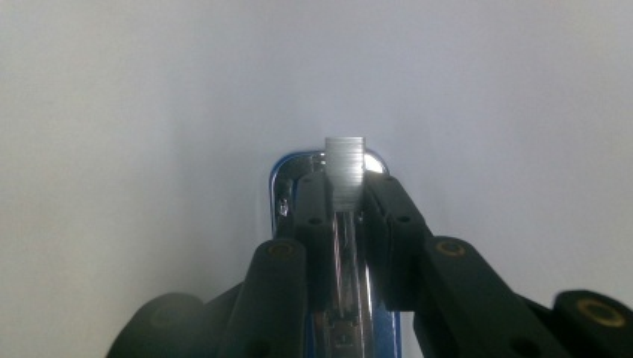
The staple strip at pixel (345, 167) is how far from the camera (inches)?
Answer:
approximately 3.9 inches
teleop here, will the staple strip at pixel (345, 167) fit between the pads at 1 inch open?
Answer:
yes
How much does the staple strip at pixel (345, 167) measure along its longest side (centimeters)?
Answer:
approximately 2.3 centimeters
